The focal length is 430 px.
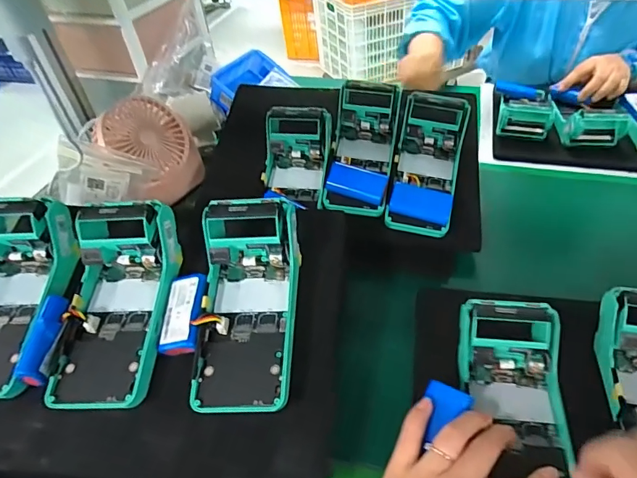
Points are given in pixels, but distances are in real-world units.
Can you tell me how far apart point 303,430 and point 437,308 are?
0.658 feet

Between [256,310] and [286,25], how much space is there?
2.61m

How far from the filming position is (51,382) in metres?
0.35

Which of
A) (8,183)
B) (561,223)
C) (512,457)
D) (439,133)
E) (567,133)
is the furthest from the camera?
(8,183)

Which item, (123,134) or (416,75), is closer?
(123,134)

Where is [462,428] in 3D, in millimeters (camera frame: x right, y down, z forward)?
(105, 139, 305)

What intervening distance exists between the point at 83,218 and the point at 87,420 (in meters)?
0.17

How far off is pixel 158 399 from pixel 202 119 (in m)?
0.44

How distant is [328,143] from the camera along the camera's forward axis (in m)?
0.52

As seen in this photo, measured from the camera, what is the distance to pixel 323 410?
13.76 inches

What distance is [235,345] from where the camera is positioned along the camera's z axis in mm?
355

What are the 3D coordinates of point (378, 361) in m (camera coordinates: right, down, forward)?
(0.061, 0.123, 0.422)

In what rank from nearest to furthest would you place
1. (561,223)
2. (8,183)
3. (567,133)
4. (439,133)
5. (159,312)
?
(159,312) < (439,133) < (567,133) < (561,223) < (8,183)

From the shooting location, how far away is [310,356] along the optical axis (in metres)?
0.36

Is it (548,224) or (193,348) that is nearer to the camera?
(193,348)

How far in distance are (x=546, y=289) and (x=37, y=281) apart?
0.86 m

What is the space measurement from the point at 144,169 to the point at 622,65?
73.5 cm

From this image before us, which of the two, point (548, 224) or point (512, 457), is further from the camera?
point (548, 224)

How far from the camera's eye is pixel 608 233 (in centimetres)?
77.2

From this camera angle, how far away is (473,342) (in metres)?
0.35

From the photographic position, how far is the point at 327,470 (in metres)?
0.34

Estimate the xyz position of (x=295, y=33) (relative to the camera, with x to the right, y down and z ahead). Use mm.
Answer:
(-136, -1250, 2609)

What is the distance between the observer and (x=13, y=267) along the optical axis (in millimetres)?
417
